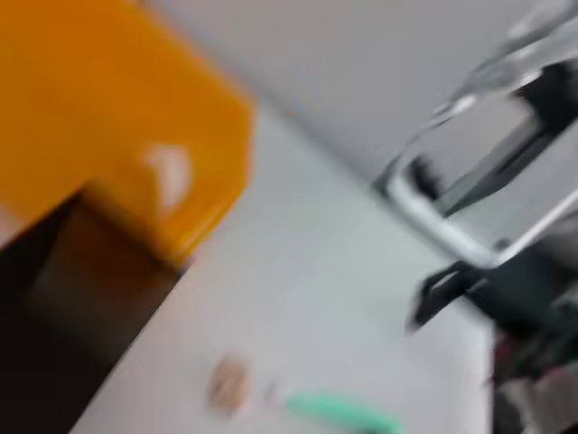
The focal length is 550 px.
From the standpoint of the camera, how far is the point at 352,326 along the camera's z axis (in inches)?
20.78

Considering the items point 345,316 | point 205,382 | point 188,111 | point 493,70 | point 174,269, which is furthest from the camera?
point 493,70

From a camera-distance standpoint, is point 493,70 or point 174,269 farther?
point 493,70

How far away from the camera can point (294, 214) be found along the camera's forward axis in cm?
60.0

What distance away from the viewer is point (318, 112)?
748mm

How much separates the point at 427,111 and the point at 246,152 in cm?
35.1

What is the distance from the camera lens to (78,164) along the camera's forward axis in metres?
0.350

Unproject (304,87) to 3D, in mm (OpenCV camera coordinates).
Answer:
(29, -176, 736)

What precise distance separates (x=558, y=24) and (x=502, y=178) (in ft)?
1.677

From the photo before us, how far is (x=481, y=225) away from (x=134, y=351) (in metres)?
1.824

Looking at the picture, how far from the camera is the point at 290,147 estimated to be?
69.2 centimetres

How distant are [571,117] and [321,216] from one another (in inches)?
56.74

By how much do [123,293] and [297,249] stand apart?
0.278 m

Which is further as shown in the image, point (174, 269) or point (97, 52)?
point (97, 52)

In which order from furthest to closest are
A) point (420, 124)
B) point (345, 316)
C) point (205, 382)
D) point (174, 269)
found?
point (420, 124) > point (345, 316) > point (205, 382) > point (174, 269)

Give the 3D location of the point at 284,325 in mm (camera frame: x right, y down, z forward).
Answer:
(1, 93, 478)

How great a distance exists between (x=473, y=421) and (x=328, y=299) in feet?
0.594

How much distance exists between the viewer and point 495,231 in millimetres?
1995

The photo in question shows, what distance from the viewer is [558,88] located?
171.1cm

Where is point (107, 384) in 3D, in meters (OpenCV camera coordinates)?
(-0.113, 0.106, 0.356)

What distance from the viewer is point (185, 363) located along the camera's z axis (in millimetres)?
398

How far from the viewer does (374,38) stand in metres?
0.683
